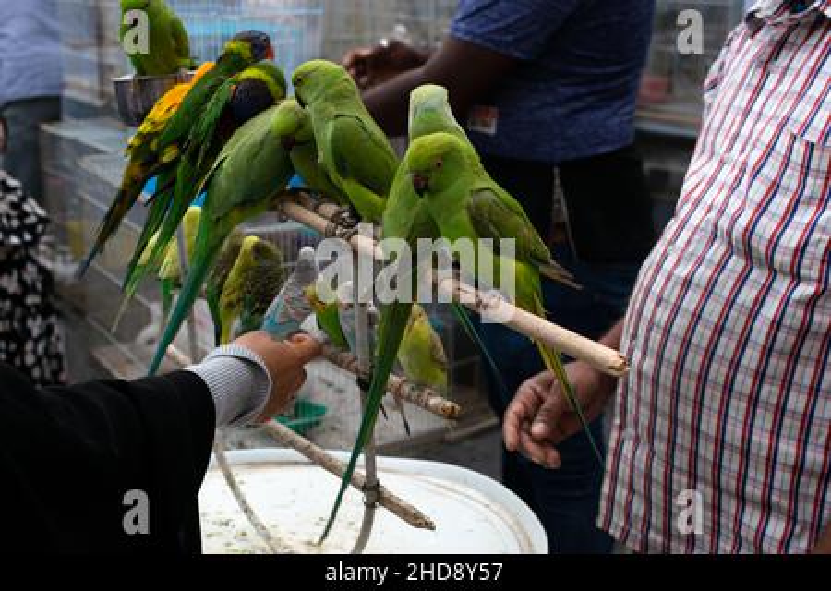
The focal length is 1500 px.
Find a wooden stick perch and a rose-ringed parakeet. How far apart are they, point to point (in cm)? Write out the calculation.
Wooden stick perch: at (484, 303), depth ≈ 107.9 cm
Rose-ringed parakeet: at (407, 229), depth ≈ 114.1 cm
Offset across the image ≈ 7.9 cm
Depth offset = 114.1 - 107.9 = 6.2 cm
Distance = √(offset across the image² + depth offset²) = √(7.9² + 6.2²) = 10.0 cm
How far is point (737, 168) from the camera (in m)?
1.398
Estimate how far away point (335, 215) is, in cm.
125.0
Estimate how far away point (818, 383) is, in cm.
132.4
